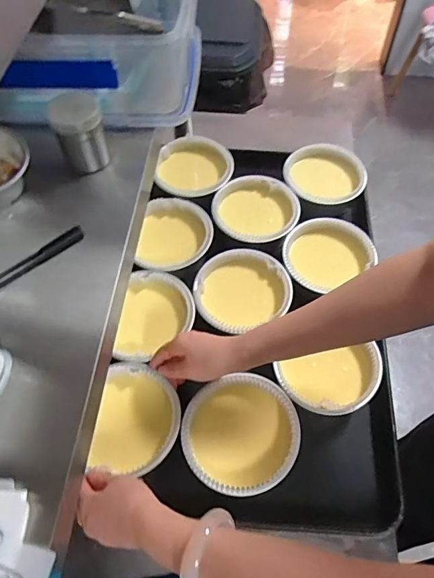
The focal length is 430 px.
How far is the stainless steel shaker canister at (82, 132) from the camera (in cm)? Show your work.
Endpoints: (69, 91), (86, 174)
Physical size ~ 9.4 cm
Apparent size = sqrt((86 - 69)**2 + (174 - 91)**2) = 85 px
Distance from the camera = focal length * physical size / apparent size = 430 * 9.4 / 85 = 47.6 cm
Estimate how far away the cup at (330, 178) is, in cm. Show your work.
Endpoints: (283, 174), (367, 174)
Physical size ~ 14.6 cm
Apparent size = 367 - 283 = 84 px
Distance from the camera = focal length * physical size / apparent size = 430 * 14.6 / 84 = 74.7 cm
